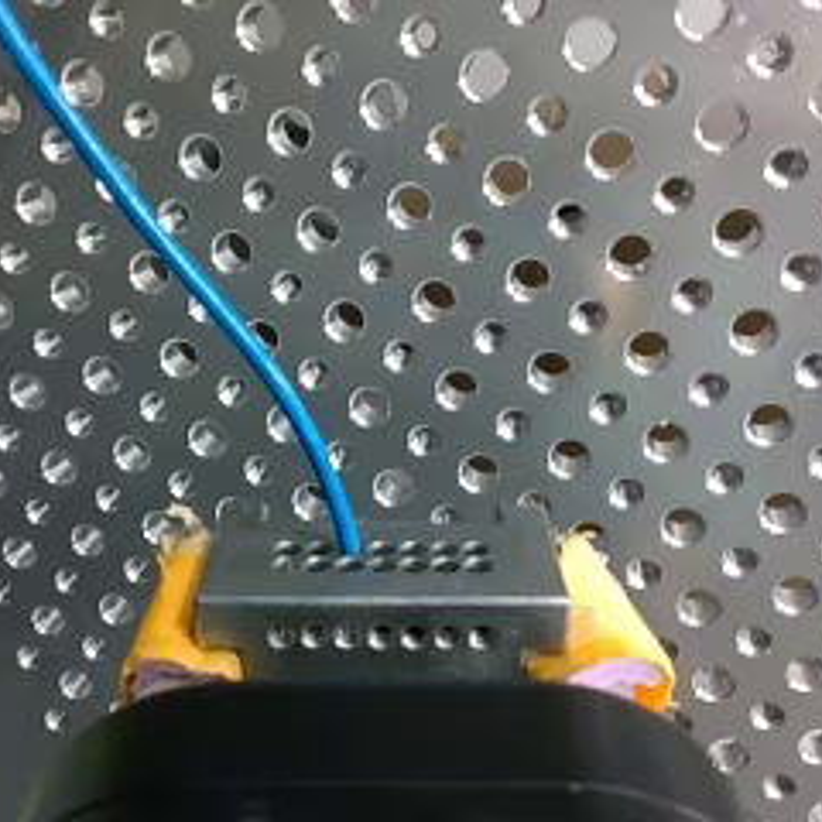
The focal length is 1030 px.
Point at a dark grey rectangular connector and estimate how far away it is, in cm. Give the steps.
Pixel: (433, 607)
Edges: (199, 611), (565, 593)
Size in pixels = √((565 - 199)² + (611 - 593)²) = 366 px
Actual size ≈ 4.3 cm
Depth = focal length × actual size / size in pixels = 1030 × 4.3 / 366 = 12.1 cm
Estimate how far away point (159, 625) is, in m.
0.127
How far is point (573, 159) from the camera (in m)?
0.199
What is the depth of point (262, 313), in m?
0.224
